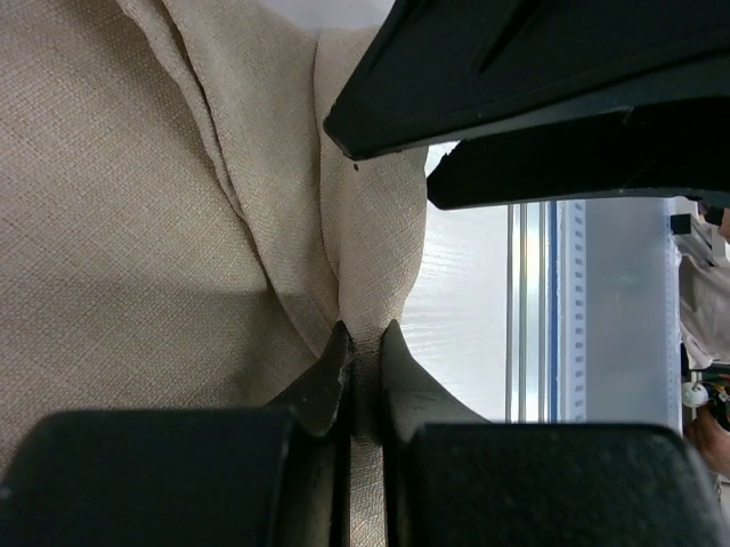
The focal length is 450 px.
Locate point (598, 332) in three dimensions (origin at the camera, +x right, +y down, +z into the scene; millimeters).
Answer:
(195, 49, 383)

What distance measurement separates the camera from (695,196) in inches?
5.22

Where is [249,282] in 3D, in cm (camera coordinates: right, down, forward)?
(-3.8, 0.2, 13.8)

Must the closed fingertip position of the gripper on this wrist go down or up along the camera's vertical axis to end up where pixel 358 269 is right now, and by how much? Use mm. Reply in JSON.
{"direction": "up", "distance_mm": 20}

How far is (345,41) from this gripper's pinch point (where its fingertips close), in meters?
0.098

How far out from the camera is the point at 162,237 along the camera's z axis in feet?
0.389

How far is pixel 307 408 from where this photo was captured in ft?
0.265

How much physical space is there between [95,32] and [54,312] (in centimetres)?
6.8

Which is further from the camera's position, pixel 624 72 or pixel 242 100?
pixel 242 100

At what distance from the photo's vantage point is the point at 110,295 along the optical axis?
108mm

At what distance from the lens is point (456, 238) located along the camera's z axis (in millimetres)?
228

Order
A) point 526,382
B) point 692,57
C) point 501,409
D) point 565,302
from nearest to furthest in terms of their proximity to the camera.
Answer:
point 692,57 < point 501,409 < point 526,382 < point 565,302

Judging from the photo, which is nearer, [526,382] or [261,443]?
[261,443]

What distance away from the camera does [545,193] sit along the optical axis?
143 millimetres

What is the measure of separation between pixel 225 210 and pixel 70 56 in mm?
51

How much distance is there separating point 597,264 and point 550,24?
1.153 ft

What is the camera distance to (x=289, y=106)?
0.497 feet

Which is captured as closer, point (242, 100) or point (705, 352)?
point (242, 100)

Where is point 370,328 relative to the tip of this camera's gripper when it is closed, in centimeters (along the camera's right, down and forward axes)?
(0.1, -0.3, -1.7)

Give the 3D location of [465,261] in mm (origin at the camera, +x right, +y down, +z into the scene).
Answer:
(49, -7, 234)

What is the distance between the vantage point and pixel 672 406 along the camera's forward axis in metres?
0.603

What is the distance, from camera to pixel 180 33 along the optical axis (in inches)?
4.81

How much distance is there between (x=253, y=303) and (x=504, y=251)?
175mm

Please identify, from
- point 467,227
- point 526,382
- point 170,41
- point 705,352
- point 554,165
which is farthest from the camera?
point 705,352

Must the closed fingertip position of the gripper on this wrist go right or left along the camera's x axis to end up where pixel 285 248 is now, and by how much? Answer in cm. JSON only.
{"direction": "left", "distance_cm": 2.6}

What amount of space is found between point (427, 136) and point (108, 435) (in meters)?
0.078

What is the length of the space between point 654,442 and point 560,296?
1.013 ft
